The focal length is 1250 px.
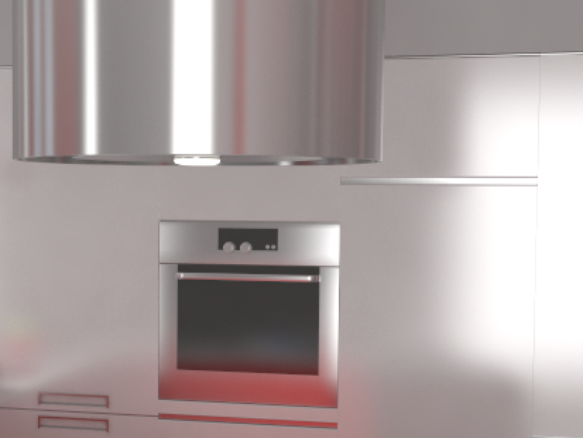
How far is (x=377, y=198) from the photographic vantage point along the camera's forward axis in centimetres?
399

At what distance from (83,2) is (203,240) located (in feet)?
7.25

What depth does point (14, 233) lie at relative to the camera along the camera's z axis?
421cm

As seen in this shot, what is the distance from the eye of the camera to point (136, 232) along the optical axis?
4136mm

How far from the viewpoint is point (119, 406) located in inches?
163

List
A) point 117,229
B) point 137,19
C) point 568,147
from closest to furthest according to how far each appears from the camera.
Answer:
point 137,19 → point 568,147 → point 117,229

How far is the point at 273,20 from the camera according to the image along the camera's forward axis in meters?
1.91

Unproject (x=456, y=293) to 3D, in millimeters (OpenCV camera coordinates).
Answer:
(510, 232, 3954)

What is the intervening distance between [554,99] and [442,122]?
1.10ft

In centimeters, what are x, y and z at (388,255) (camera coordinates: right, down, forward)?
(30, 11, 399)

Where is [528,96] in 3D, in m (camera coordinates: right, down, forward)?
(0.72, -0.37, 3.91)

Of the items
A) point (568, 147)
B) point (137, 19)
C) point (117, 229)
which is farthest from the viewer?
point (117, 229)

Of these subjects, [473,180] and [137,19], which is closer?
[137,19]

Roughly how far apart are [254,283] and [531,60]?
110 cm

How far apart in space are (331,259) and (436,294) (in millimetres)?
349

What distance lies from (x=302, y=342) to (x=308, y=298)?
0.14m

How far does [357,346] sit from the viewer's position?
13.2 feet

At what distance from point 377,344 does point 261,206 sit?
0.57 meters

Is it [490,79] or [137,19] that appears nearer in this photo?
[137,19]

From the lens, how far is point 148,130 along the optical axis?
1.89 m

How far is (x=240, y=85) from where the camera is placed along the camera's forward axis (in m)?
1.90

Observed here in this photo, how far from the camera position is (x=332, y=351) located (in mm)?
4027
